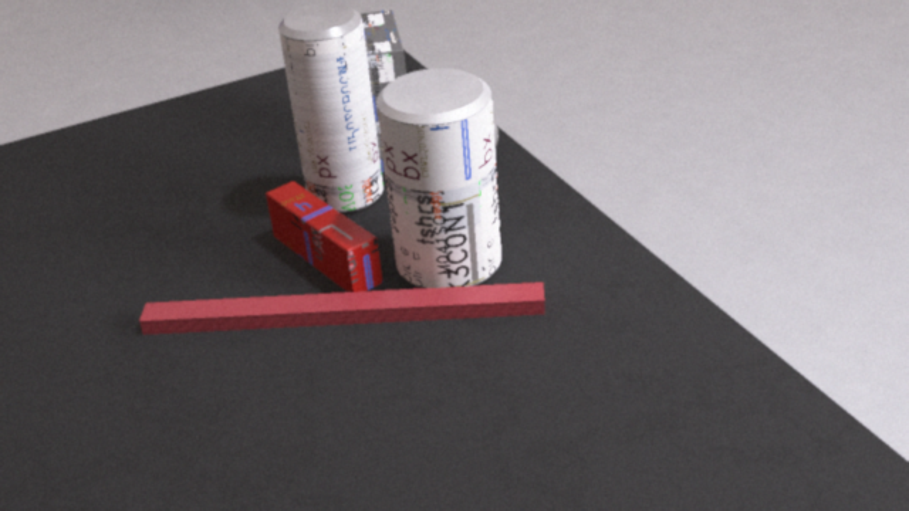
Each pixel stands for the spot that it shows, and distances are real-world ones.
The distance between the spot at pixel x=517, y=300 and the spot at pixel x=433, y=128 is 4.5 inches.
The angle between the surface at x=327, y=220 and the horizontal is 0 deg.
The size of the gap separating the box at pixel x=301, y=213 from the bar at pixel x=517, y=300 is 0.3 inches.
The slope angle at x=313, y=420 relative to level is 0 deg.
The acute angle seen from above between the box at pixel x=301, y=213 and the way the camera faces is 36 deg.
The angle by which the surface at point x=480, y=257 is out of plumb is 0 deg.
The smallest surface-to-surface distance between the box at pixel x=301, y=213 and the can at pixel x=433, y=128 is 0.4 inches.
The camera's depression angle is 35 deg.
